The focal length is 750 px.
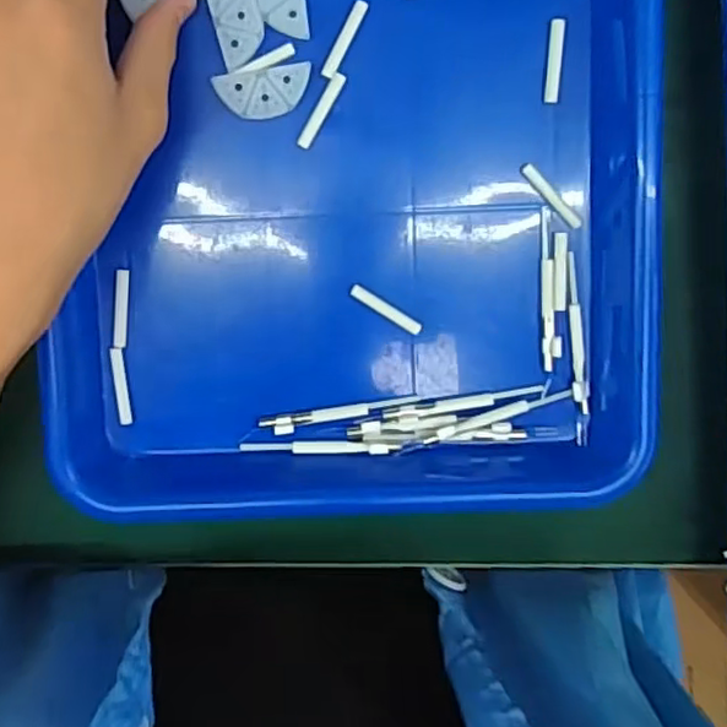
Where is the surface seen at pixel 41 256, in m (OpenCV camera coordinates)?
(-0.106, -0.035, 0.239)

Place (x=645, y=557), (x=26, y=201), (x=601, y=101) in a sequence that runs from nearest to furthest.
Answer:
(x=26, y=201), (x=601, y=101), (x=645, y=557)

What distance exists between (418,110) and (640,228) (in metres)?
0.10

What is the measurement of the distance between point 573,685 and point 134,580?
0.18 metres

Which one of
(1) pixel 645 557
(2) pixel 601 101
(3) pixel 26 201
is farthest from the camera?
(1) pixel 645 557

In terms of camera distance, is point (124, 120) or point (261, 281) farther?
point (261, 281)

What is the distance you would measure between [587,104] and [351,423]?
16.8cm

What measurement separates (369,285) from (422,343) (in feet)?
0.11

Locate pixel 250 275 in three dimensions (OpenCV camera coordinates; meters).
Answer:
(-0.049, -0.038, 0.321)

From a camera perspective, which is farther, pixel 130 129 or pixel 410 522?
pixel 410 522

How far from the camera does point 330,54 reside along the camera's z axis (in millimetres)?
297

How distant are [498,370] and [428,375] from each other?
0.099 feet

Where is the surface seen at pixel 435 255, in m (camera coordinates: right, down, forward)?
(0.031, -0.047, 0.325)

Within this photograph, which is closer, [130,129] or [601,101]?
[130,129]

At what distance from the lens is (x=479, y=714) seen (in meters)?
0.28

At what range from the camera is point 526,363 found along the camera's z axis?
0.34 metres

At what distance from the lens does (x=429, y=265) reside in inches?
12.85

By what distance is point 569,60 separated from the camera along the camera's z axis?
30.4 centimetres

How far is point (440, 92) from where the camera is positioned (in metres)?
0.31

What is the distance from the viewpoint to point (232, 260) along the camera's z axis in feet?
1.05

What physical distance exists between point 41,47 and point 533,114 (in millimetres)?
196

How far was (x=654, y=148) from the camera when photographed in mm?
292

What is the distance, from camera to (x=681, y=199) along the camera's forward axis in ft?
1.09
